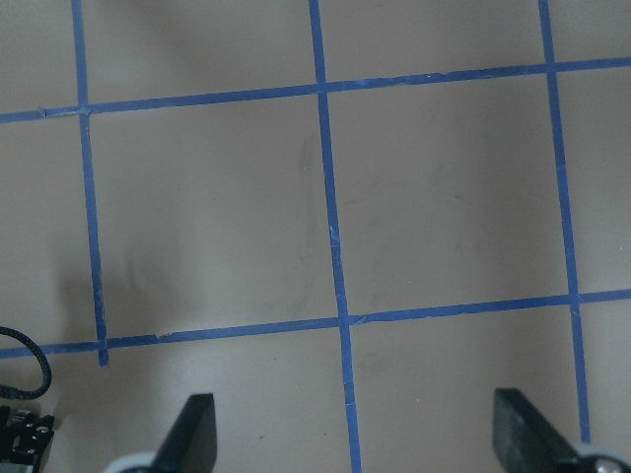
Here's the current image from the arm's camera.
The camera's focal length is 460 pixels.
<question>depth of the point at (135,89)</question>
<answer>From the lens, the point at (135,89) is about 466 millimetres away.</answer>
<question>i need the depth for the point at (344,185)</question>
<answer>The point at (344,185) lies at roughly 468 millimetres from the camera.</answer>
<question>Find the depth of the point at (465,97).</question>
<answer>Along the camera's viewing axis, the point at (465,97) is 469 millimetres out.</answer>
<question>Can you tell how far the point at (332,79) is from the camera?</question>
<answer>The depth of the point at (332,79) is 468 millimetres.</answer>
